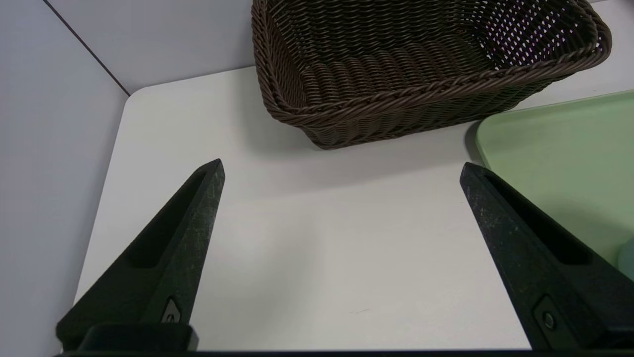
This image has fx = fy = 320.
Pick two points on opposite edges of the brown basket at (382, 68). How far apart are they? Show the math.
True span ≈ 26.1 cm
Opposite edges: (257, 74), (569, 74)
Span in pixels = 569 - 257 = 312 px
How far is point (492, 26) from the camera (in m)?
0.376
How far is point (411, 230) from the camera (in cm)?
30.3
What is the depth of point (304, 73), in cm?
41.0
